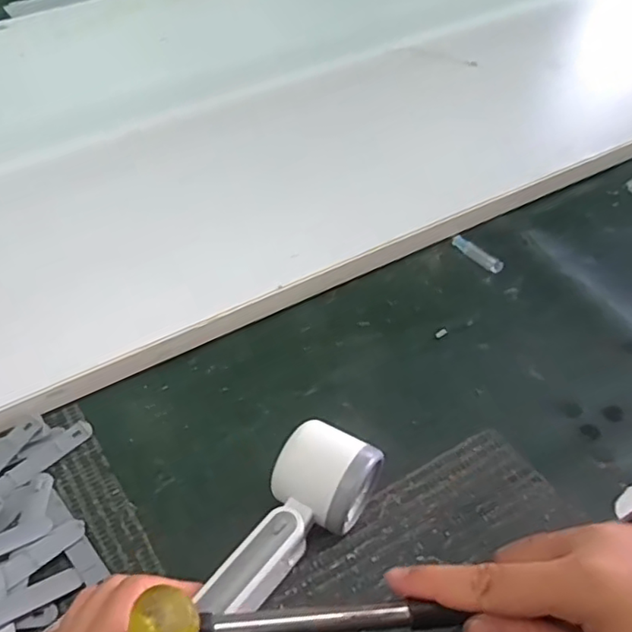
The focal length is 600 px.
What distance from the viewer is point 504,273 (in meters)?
0.54

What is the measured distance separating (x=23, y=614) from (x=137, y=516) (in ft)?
0.28

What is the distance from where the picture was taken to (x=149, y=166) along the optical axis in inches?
30.31

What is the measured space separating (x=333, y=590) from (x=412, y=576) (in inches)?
3.39

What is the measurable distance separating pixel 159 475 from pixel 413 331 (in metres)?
0.23

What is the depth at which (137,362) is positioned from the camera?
1.504 feet

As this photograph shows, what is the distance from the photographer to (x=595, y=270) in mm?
549

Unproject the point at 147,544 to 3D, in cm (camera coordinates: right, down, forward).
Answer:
(-10.9, 14.8, 37.1)

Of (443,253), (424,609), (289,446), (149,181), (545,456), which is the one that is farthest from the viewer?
(149,181)

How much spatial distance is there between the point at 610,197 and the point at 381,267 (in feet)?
0.79

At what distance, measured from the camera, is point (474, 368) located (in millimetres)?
480

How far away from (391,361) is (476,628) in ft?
0.76

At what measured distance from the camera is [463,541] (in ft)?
1.25

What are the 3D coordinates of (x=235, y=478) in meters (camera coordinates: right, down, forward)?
(-0.056, 0.112, 0.400)

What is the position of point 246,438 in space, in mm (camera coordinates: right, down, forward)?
(-50, 89, 421)

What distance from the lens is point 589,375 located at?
475 mm

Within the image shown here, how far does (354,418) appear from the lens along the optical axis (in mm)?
439

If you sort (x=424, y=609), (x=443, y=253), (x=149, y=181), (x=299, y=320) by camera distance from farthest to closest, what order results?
(x=149, y=181) → (x=443, y=253) → (x=299, y=320) → (x=424, y=609)

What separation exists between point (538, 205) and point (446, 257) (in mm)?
113

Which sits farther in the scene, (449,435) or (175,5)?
(175,5)

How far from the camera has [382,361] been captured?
1.573ft

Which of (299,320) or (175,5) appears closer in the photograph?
(299,320)

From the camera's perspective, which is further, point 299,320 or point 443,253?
point 443,253
